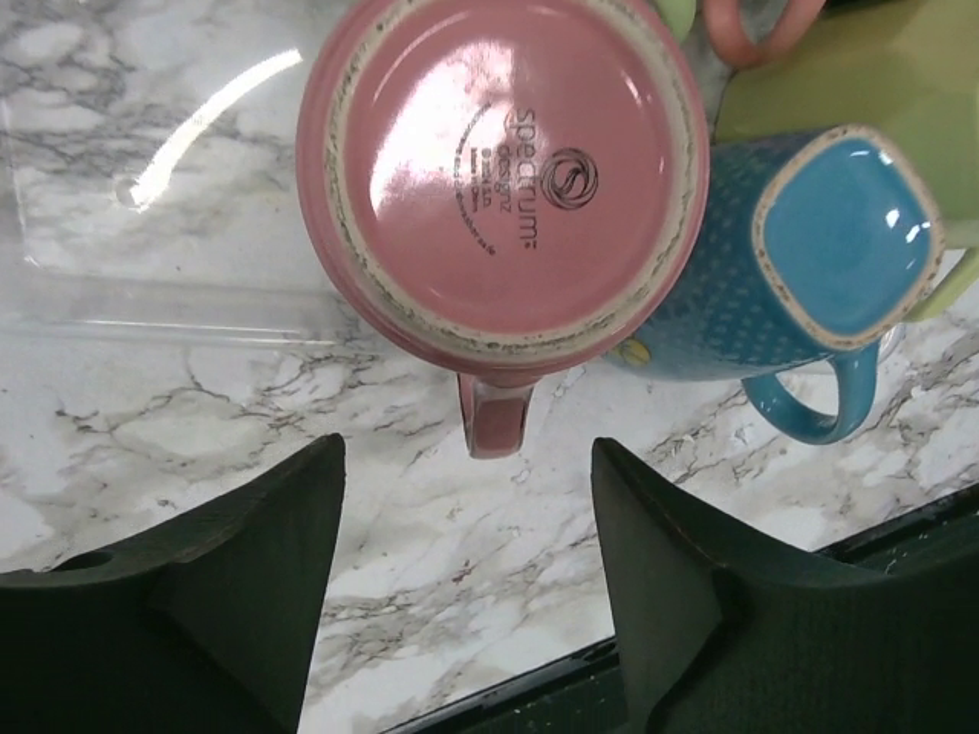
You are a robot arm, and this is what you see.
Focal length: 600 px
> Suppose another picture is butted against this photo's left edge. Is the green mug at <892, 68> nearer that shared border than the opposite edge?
No
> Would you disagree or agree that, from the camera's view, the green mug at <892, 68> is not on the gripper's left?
Agree
